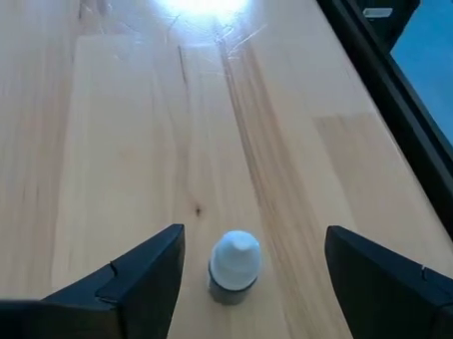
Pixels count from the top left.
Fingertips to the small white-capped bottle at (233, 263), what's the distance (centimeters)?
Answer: 1.2 centimeters
